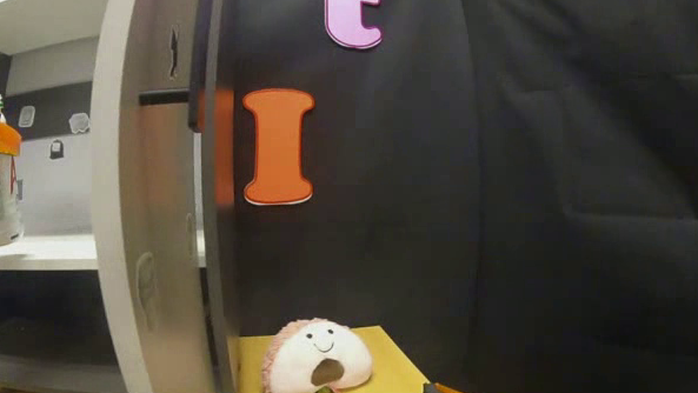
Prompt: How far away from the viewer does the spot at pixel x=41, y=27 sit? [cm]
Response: about 46 cm

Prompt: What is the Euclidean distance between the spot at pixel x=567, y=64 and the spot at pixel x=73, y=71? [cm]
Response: about 114 cm

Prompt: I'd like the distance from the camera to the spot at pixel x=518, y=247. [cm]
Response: about 92 cm

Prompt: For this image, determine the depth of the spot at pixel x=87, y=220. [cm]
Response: about 60 cm

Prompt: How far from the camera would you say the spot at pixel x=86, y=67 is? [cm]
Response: about 58 cm

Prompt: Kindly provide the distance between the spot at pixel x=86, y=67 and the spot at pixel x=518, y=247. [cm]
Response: about 112 cm

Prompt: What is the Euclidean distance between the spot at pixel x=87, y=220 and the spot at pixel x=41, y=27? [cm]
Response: about 46 cm

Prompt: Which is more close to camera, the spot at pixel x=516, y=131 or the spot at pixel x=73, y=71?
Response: the spot at pixel x=73, y=71

